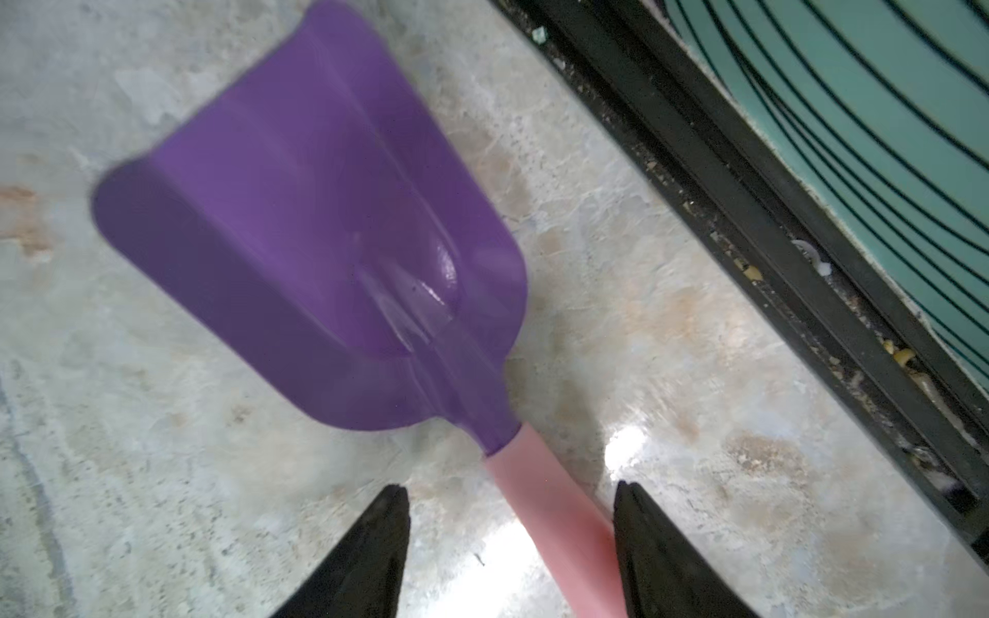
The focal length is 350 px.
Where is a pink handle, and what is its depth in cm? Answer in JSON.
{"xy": [572, 533], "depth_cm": 9.1}
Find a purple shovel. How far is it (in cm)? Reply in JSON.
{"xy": [307, 217], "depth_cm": 9.7}
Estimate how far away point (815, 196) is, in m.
0.128
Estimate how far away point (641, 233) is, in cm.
10.6
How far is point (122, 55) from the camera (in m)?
0.096
